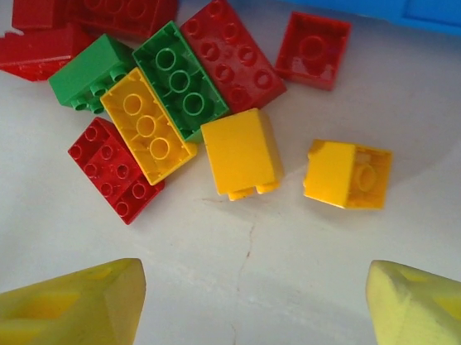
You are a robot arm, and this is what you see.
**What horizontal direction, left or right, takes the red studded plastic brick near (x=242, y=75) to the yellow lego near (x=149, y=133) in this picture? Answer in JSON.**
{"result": "left"}

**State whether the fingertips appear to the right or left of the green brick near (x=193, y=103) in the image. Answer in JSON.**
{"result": "right"}

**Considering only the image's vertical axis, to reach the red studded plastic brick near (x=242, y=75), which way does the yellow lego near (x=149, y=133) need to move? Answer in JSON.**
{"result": "up"}

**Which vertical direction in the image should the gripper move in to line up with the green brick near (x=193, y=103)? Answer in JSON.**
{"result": "up"}

